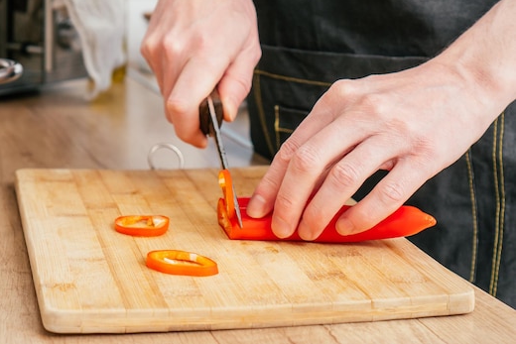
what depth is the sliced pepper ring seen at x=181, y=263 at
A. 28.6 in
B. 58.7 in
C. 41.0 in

A

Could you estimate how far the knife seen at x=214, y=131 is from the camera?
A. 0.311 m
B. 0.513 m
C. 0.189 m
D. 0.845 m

D

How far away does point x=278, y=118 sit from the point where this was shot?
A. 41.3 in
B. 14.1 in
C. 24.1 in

A

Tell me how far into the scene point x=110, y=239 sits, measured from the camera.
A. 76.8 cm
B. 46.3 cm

A

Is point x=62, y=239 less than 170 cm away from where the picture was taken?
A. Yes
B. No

A

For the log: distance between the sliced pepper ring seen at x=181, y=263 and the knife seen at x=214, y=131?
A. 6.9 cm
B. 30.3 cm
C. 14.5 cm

C

